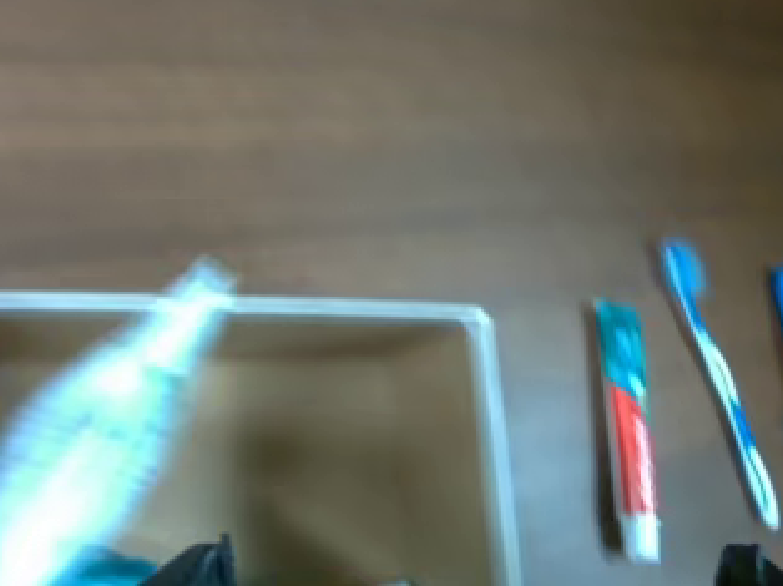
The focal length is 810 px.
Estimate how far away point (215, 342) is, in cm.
33.4
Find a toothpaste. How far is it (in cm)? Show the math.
Pixel: (622, 360)
Opposite edges: (618, 306), (639, 562)
Span in pixels = √((639 − 618)² + (562 − 306)²) = 257 px
True span ≈ 14.4 cm
Depth = focal length × true span / span in pixels = 810 × 14.4 / 257 = 45.4 cm
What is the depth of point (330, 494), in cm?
37.7
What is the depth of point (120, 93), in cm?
37.4
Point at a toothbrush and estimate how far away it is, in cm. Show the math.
Pixel: (679, 255)
Opposite edges: (673, 240), (764, 525)
Span in pixels = √((764 − 673)² + (525 − 240)²) = 299 px
True span ≈ 18.8 cm
Depth = focal length × true span / span in pixels = 810 × 18.8 / 299 = 50.9 cm
